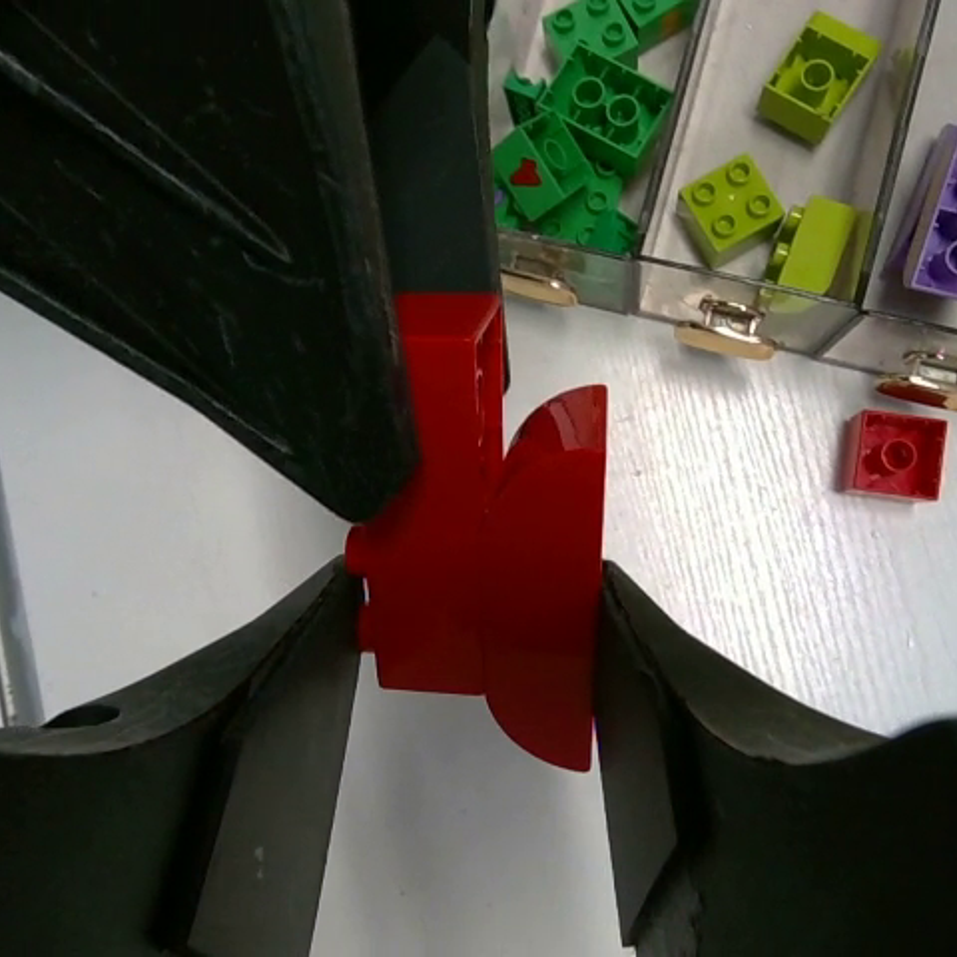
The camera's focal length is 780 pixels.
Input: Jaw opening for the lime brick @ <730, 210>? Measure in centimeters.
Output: About 3.4 cm
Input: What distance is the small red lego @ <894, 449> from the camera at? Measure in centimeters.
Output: About 30.9 cm
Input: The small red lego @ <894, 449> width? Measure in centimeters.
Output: About 3.6 cm
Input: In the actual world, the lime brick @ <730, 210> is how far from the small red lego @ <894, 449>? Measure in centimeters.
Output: About 11.7 cm
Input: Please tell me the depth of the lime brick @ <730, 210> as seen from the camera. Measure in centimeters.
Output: About 31.7 cm
